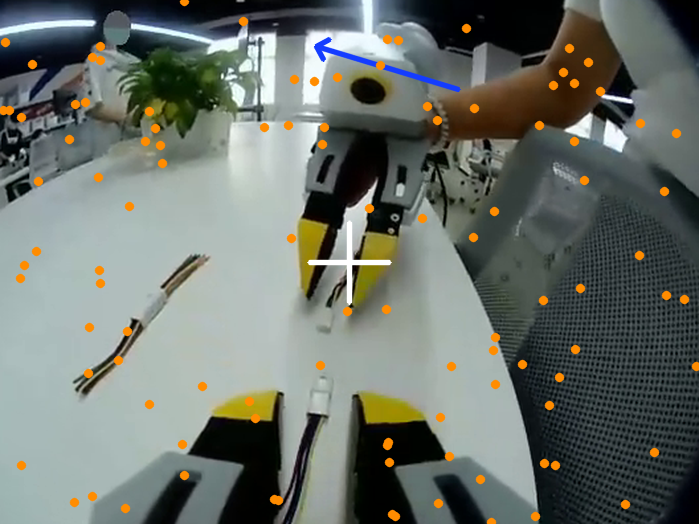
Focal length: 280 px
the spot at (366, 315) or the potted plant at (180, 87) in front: the spot at (366, 315)
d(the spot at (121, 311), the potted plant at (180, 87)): 57.6 cm
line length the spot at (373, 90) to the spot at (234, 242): 18.6 cm
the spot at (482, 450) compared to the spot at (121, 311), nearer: the spot at (482, 450)
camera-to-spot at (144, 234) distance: 25.4 cm
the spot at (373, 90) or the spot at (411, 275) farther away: the spot at (411, 275)
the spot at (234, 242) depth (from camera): 25.5 cm
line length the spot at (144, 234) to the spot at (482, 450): 35.7 cm
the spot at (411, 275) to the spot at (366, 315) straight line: 6.9 cm
